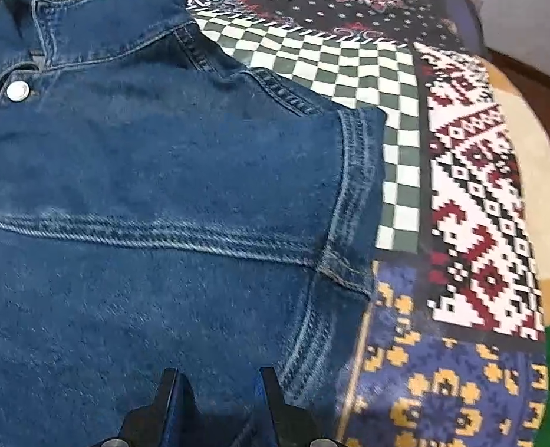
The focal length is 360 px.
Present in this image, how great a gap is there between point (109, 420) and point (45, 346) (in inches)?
1.65

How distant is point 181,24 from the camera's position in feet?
0.70

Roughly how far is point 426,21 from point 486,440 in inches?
14.88

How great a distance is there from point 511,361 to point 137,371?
165mm

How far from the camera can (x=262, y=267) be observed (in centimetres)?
13.7

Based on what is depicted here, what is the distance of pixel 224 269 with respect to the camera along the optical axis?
0.14 meters

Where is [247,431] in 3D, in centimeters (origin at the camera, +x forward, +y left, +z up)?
(9.9, 0.7, -6.4)

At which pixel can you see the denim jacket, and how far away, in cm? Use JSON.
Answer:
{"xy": [109, 217], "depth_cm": 15.1}

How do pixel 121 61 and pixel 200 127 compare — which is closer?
pixel 200 127

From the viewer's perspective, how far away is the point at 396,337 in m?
0.15

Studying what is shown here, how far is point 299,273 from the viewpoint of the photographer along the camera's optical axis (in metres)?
0.14

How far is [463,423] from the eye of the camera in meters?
0.12

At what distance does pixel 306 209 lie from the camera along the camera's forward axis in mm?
152

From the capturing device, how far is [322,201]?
155 mm

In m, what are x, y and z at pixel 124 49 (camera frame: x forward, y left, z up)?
(0.217, 0.098, 0.126)

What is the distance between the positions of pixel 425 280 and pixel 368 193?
1.97 inches

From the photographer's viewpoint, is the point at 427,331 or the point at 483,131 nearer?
the point at 427,331

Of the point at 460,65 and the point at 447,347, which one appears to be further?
the point at 460,65
